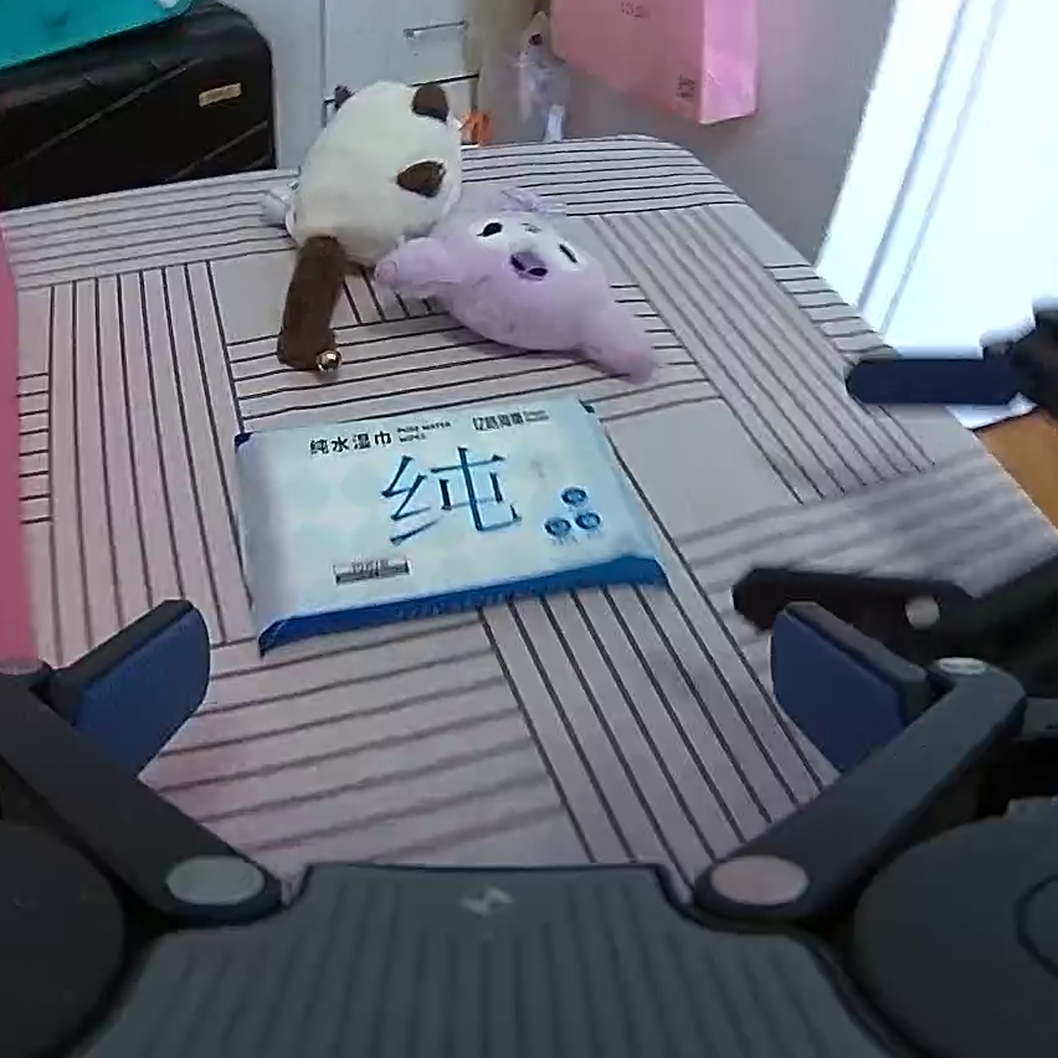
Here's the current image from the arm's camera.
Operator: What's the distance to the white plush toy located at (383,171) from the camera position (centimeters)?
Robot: 36.2 centimeters
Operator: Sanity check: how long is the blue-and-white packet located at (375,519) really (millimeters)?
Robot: 124 millimeters
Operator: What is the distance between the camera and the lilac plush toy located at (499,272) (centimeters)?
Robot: 34.5 centimeters
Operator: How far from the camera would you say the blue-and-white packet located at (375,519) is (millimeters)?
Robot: 280 millimeters
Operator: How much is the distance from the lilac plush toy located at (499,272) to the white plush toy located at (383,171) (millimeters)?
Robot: 65 millimeters
